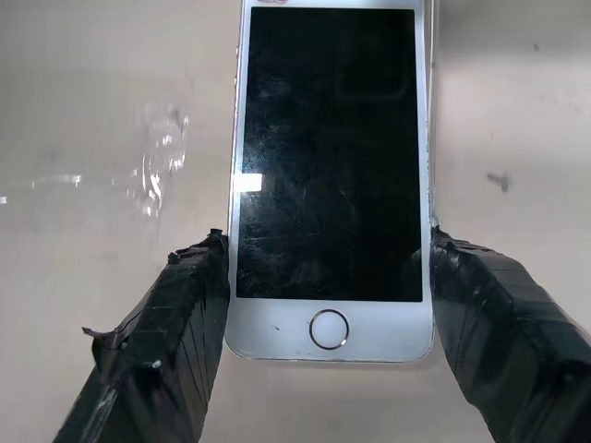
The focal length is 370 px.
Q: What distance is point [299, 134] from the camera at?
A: 10.5 cm
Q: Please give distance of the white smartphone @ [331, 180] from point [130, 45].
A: 8.2 cm
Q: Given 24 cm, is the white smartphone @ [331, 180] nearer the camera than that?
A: yes
